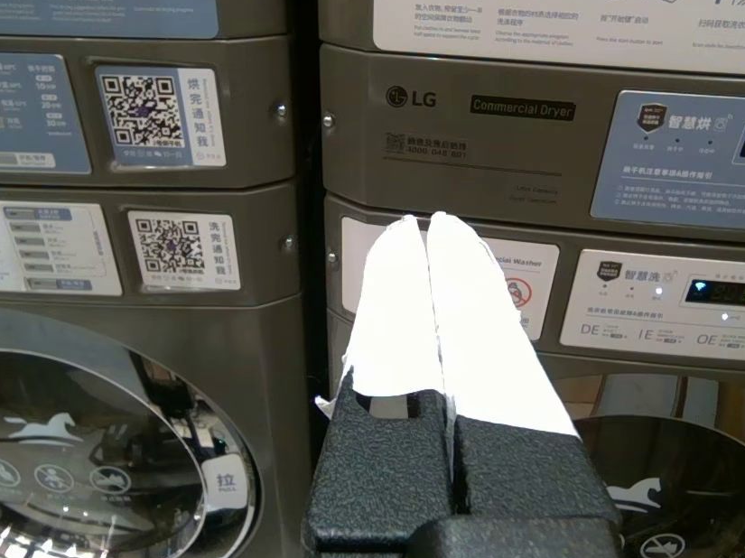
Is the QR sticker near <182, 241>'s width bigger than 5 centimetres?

yes

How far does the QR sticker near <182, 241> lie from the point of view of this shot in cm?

56.6

